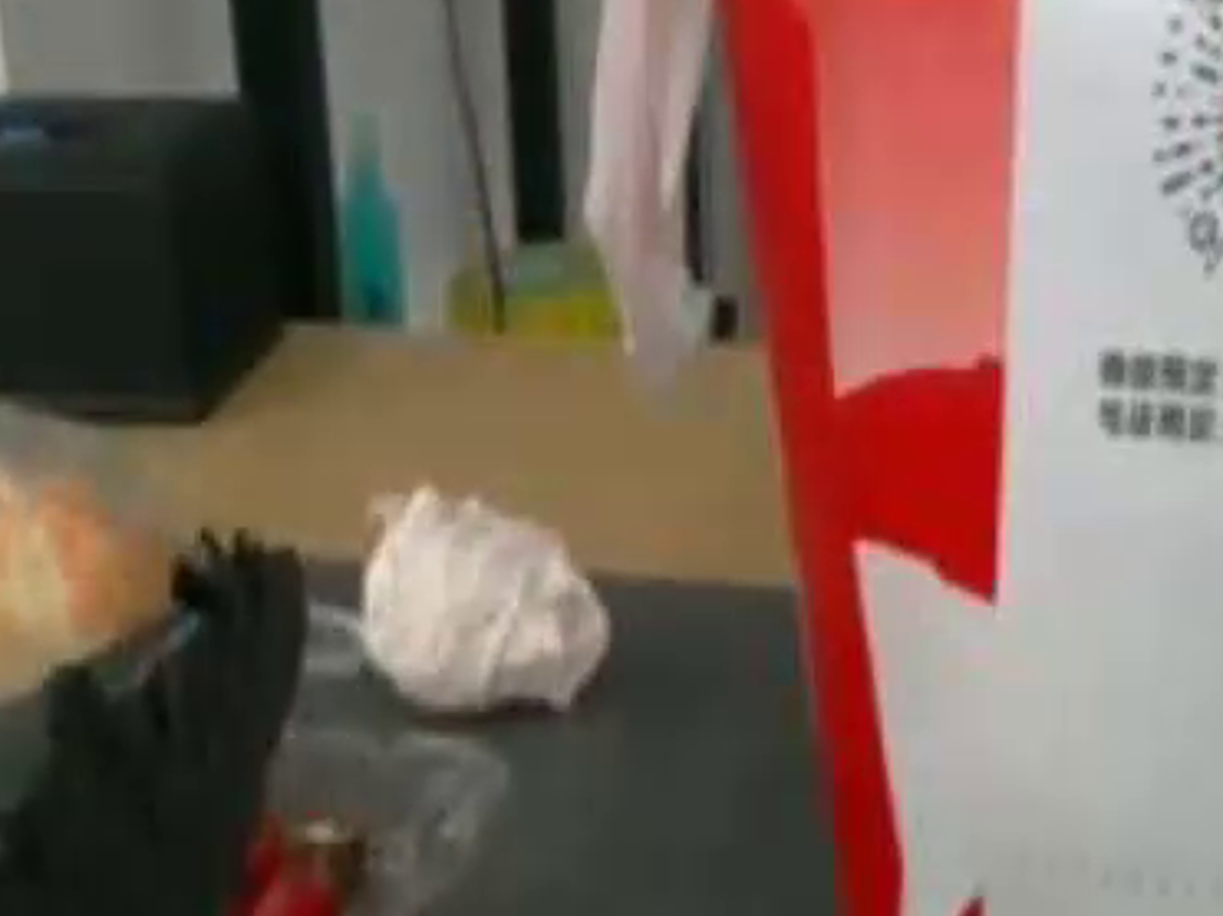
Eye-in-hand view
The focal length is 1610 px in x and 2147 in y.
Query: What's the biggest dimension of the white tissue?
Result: 0.079 meters.
